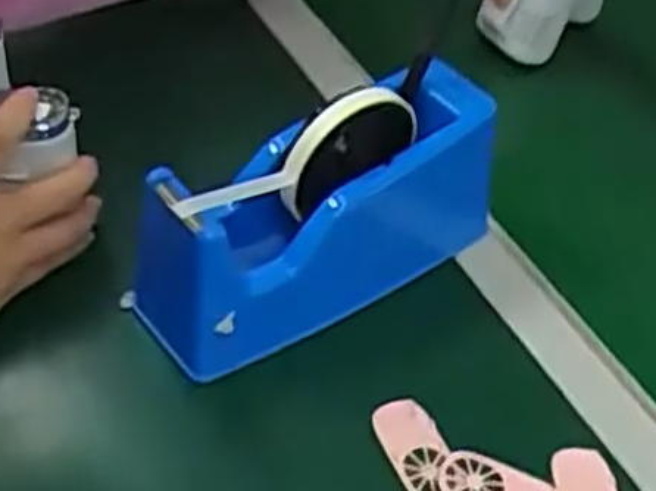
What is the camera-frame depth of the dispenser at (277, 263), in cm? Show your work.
Edges: (122, 298), (492, 151)
True size across the line of sight ≈ 20.8 cm
Size in pixels = √((492 − 122)² + (298 − 151)²) = 398 px
Focal length ≈ 1030 px
Distance from the camera = focal length × true size / size in pixels = 1030 × 20.8 / 398 = 53.8 cm
